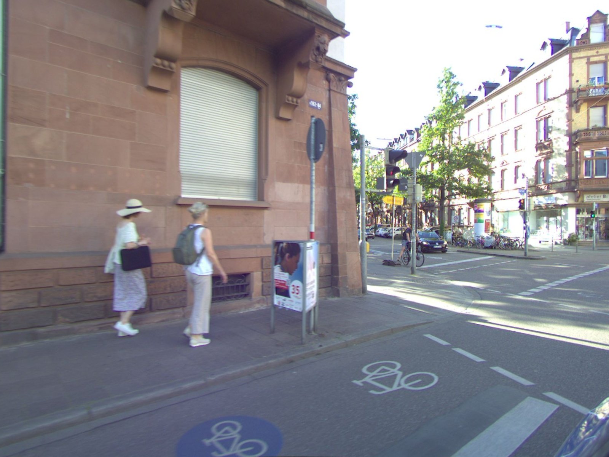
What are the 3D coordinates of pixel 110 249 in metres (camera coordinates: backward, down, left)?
(-5.01, 0.27, 2.60)

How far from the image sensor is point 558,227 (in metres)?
34.5

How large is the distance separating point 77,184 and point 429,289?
762cm

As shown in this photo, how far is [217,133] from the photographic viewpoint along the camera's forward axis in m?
6.64

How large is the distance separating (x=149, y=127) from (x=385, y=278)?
768 centimetres

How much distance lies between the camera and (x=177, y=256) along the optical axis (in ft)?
14.5

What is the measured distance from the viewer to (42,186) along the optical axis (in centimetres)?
473

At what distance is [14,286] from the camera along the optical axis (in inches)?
177

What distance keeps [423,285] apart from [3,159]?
8.91 m

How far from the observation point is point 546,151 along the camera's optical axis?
3534 cm

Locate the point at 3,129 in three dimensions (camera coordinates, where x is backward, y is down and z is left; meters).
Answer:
(-4.62, -1.18, 3.75)

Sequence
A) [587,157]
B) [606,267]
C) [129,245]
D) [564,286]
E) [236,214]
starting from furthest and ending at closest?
1. [587,157]
2. [606,267]
3. [564,286]
4. [236,214]
5. [129,245]

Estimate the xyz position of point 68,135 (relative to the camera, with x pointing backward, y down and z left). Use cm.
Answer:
(-493, -119, 313)

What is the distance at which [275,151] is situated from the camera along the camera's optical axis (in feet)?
23.5

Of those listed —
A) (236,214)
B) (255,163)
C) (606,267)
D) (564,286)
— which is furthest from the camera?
(606,267)

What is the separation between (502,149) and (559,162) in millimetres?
8722

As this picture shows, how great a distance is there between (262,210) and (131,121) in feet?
8.55

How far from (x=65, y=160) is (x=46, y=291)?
1640 millimetres

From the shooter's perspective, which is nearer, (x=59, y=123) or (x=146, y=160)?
(x=59, y=123)

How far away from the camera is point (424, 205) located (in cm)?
6223

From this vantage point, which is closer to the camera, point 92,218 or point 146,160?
point 92,218

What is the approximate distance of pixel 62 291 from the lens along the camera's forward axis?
483 cm
